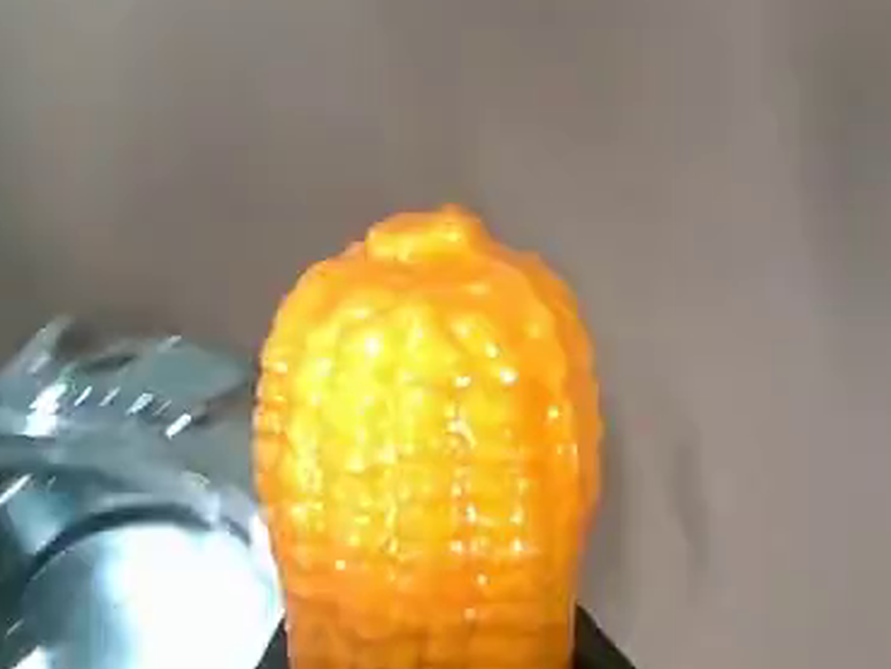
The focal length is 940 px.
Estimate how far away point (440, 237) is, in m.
0.124
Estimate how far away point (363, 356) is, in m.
0.109
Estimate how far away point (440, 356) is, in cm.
10.9
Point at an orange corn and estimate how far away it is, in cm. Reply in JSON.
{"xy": [428, 431], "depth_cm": 10.7}
